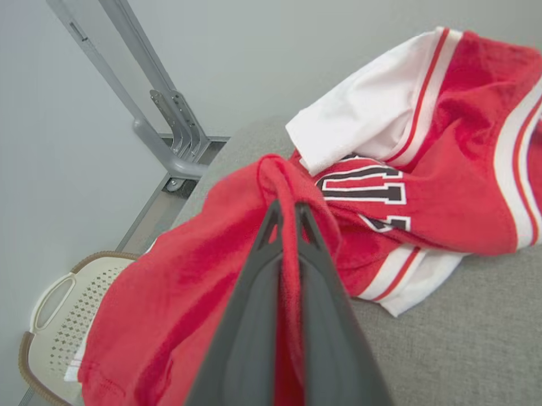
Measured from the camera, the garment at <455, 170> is 14.4 cm away.
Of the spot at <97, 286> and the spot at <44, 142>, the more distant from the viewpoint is the spot at <97, 286>.
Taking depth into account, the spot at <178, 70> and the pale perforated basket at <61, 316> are 51.3 cm apart.
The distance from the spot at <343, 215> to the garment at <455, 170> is 6.5 cm.
